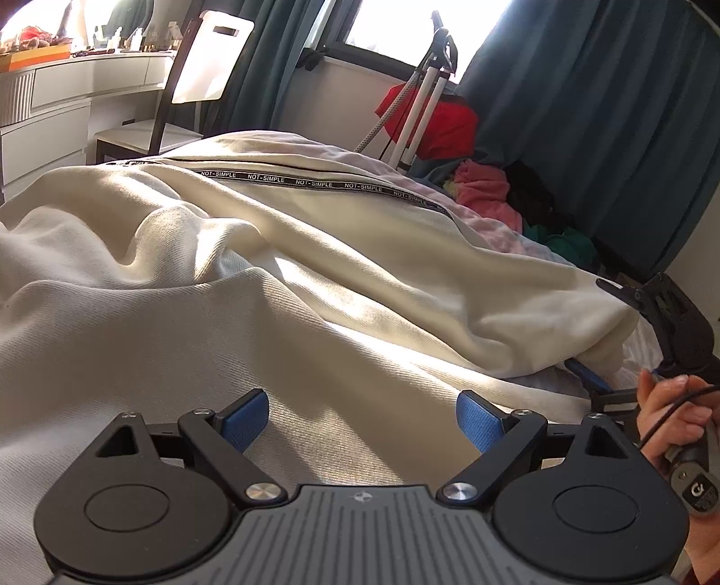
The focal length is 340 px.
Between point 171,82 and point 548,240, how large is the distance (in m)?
1.457

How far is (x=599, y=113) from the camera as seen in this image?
3.630ft

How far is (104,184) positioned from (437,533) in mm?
300

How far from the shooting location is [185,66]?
0.733 metres

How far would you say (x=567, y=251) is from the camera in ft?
3.558

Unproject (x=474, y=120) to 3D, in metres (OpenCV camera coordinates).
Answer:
(0.418, -0.725, 1.062)

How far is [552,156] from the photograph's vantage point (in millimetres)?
1311

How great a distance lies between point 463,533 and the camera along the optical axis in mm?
48

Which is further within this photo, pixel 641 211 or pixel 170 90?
pixel 641 211

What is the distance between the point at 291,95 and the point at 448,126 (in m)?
0.831

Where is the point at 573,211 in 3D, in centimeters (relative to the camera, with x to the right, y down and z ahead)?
(108.0, -52.3, 141.7)

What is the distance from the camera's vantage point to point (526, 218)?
1201mm

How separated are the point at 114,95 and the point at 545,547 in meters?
1.328

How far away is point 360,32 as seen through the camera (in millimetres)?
1257

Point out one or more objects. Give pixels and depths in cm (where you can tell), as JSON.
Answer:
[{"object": "curtain", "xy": [607, 113], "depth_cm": 109.3}, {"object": "cream garment", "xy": [315, 252]}]

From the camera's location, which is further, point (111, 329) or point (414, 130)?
point (414, 130)

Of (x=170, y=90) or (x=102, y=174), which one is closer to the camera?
(x=102, y=174)

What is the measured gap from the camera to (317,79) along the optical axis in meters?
1.333
